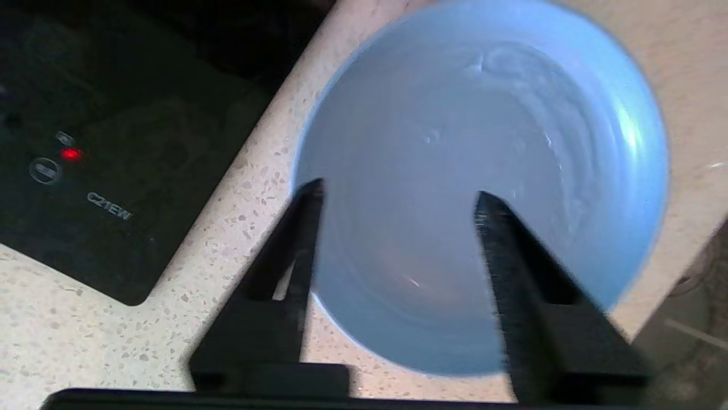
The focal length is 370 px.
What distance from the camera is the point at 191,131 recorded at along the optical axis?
0.187m

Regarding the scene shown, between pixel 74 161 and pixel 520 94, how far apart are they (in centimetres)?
23.9

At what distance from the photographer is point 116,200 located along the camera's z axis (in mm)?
186

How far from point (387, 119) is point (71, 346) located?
0.706 ft

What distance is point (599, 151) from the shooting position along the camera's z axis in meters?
0.224

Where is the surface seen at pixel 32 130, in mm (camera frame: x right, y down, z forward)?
(-161, -37, 174)

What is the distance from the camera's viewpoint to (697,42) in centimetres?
22.4

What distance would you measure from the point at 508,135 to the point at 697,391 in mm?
588

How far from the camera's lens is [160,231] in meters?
0.193

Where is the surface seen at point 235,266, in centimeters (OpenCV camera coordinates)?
(-7.4, 3.4, 20.7)

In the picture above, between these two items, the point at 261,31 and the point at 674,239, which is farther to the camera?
the point at 674,239

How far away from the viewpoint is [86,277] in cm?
18.9

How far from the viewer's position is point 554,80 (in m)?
0.212

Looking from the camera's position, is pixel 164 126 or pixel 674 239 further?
pixel 674 239

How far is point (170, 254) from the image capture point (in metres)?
0.196

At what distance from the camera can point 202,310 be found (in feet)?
0.684

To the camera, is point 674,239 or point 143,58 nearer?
point 143,58

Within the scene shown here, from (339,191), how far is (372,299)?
0.213 ft

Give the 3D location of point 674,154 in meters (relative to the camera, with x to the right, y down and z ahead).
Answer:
(0.199, -0.034, 0.236)

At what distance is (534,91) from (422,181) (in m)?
0.083

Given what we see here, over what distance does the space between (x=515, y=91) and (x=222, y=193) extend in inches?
6.84
